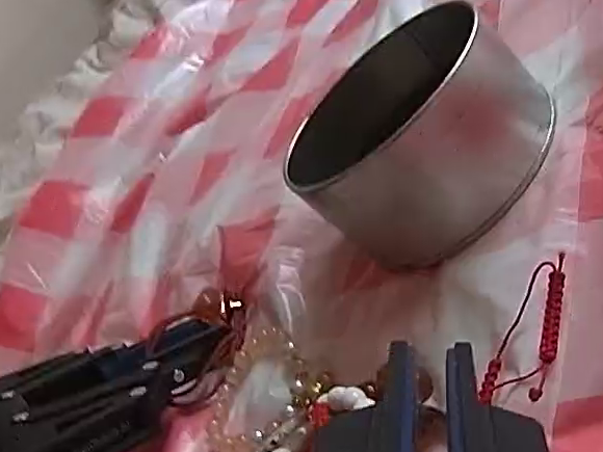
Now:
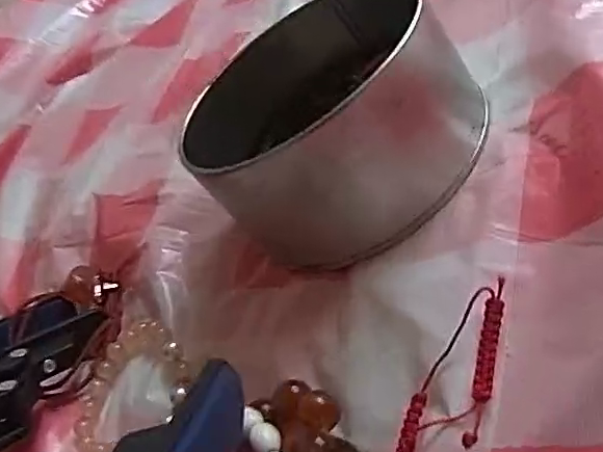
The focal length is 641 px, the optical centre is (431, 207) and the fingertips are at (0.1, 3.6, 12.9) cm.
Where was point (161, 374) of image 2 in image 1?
[282, 372]
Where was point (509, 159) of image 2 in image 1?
[570, 151]
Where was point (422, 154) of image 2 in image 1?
[492, 156]
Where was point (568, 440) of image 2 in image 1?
out of view
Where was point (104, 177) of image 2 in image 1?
[226, 211]
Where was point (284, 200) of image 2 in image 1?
[380, 211]
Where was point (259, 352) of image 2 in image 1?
[366, 344]
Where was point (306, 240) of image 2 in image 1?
[400, 244]
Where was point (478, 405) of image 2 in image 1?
[544, 365]
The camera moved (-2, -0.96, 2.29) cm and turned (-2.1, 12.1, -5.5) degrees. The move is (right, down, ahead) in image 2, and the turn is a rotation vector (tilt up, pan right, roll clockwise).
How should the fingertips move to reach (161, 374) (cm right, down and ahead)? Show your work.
Same point in image 1: (282, 372)
Lens distortion: too large to triangulate
Estimated depth ≈ 20.3 cm
Right of the camera ≈ -9.4 cm
Down from the camera ≈ 5.8 cm
From the fingertips = (right, down, depth) - fingertips = (-9.4, 5.8, 20.3) - (0.1, 3.6, 12.9) = (-9.5, 2.2, 7.4) cm
Between the fingers? no
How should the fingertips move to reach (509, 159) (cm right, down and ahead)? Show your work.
Same point in image 1: (570, 151)
Lens distortion: small
Without the rotation = (570, 151) rotated by (2.1, -12.1, 5.5) degrees = (439, 136)
Parallax in x = 439 - 509 = -70 px
Pixels from centre = 439 - 431 = 8 px
Depth = (focal length · move right - pixels from centre · move ahead) / parallax = (641 · (-2) - 8 · 2.29) / (-70) = (-1282 - 18.32) / (-70) = -1300.32 / (-70) = 18.6 cm
Right of the camera = (x - centre x) · depth / focal length = (509 - 431) · 18.6 / 641 = 2.3 cm
Down from the camera = (y - centre y) · depth / focal length = (159 - 207) · 18.6 / 641 = -1.4 cm
From the fingertips = (right, down, depth) - fingertips = (2.3, -1.4, 18.6) - (0.1, 3.6, 12.9) = (2.2, -5.0, 5.7) cm
Between the fingers? no
